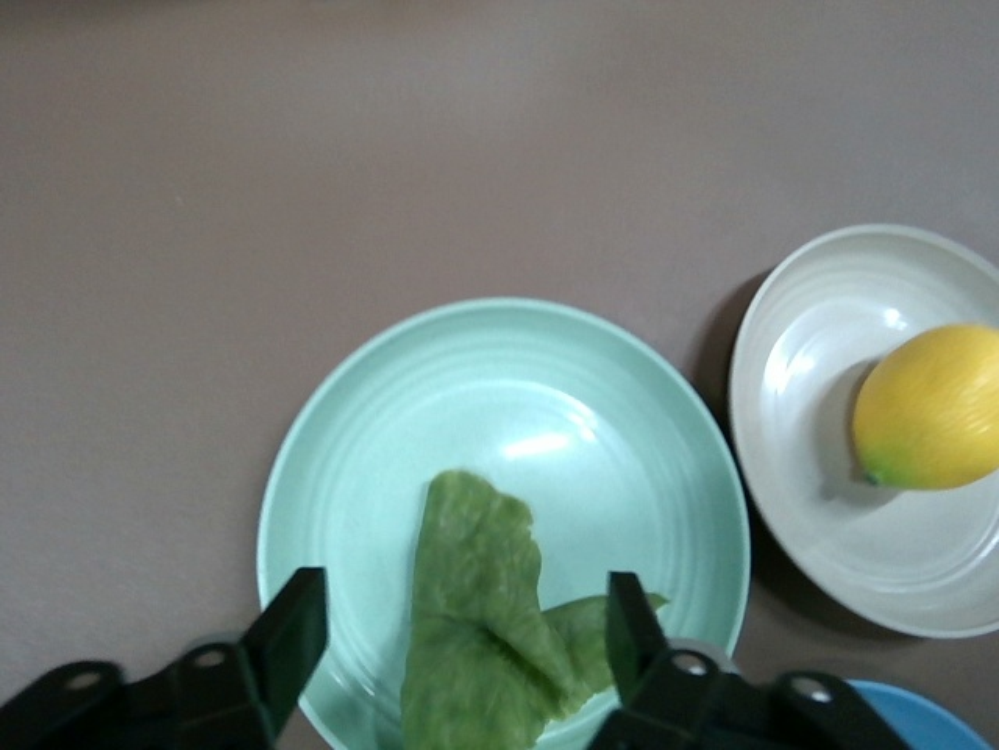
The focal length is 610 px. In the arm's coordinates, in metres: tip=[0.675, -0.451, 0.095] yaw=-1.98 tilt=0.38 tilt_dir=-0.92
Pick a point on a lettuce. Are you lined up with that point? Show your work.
Lettuce: pixel (469, 603)
Where the gripper would land: (441, 586)
Offset right in the picture ≈ 0.010 m
Offset up in the picture ≈ -0.006 m
Picture right, in the arm's axes = (cos(yaw), sin(yaw)) = (cos(-1.98), sin(-1.98)) = (-0.398, -0.917)
Picture up, in the arm's axes = (-sin(yaw), cos(yaw)) = (0.917, -0.398)
Move = offset right × picture right + offset up × picture up = 0.010 × (-0.398, -0.917) + (-0.006) × (0.917, -0.398) = (-0.009, -0.007) m
Goal = tip + move = (0.675, -0.451) + (-0.009, -0.007) = (0.666, -0.458) m
Distance to move = √((-0.009)² + (-0.007)²) = 0.011 m
Lined up (within 0.02 m)? 0.011 < 0.02, so yes
